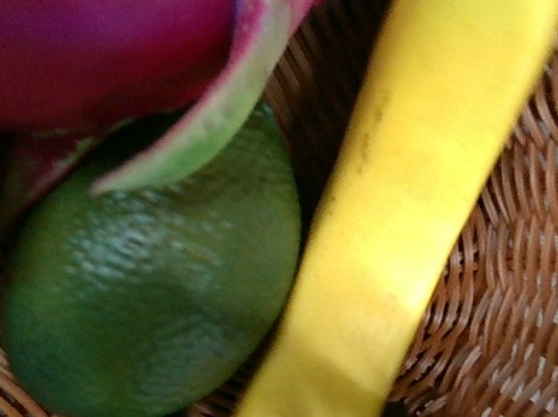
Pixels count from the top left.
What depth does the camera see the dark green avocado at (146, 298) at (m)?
Approx. 0.113 meters.

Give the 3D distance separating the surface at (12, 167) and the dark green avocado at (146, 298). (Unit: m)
Approx. 0.044 meters.

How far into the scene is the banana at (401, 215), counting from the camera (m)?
Approx. 0.123 meters.

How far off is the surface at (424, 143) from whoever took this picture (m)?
Approx. 0.117 meters.

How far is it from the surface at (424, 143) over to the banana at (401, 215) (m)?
Approx. 0.017 meters.

